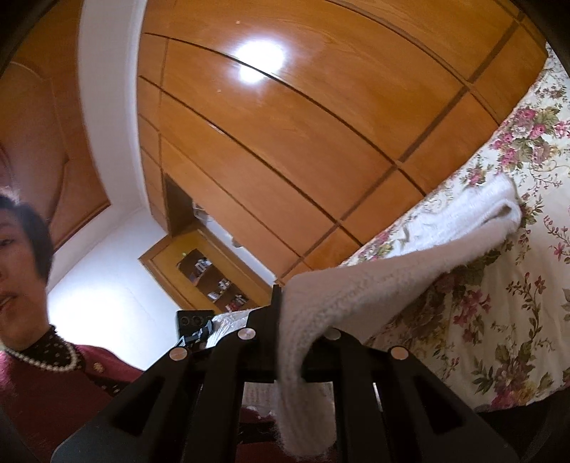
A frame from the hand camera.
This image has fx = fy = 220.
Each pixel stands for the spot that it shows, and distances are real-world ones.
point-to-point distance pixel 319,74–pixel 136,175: 2.7 meters
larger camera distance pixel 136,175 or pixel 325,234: Pixel 136,175
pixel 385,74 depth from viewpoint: 0.5 meters
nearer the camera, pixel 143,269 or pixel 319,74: Pixel 319,74
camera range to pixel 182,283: 2.8 meters
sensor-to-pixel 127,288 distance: 2.5 meters
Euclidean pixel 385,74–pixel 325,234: 0.8 meters
